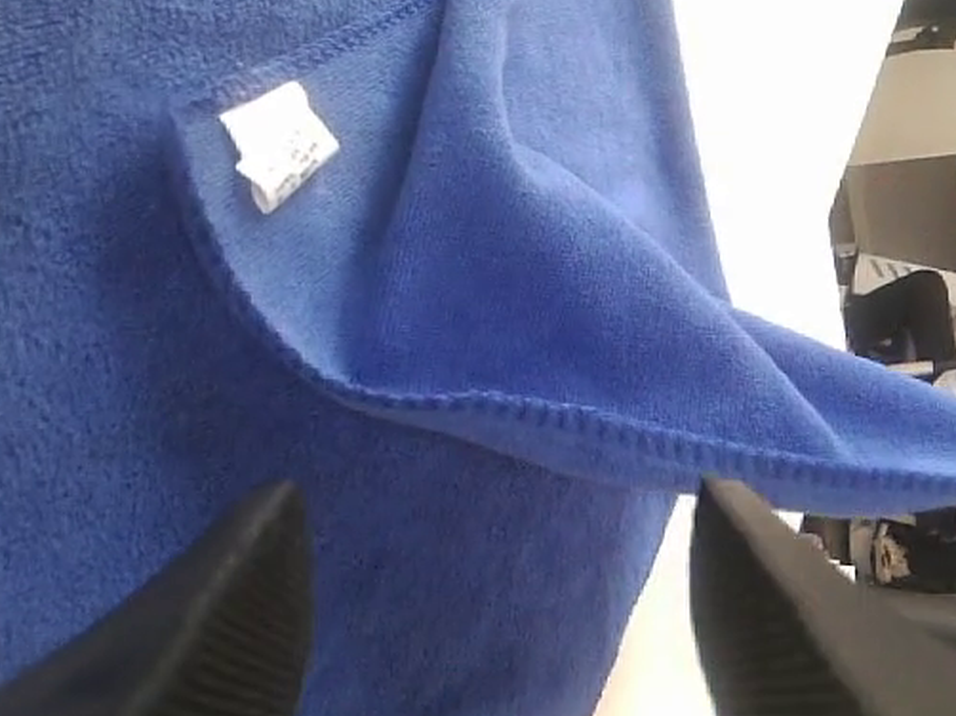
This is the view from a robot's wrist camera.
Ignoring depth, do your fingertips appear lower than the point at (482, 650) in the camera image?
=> no
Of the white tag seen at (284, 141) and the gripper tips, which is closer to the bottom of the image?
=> the gripper tips
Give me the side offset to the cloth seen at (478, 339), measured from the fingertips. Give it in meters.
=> left: 0.003 m
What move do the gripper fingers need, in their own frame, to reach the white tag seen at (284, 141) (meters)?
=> left: 0.042 m, up: 0.035 m and forward: 0.086 m
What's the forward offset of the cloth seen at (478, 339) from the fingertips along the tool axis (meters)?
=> 0.088 m
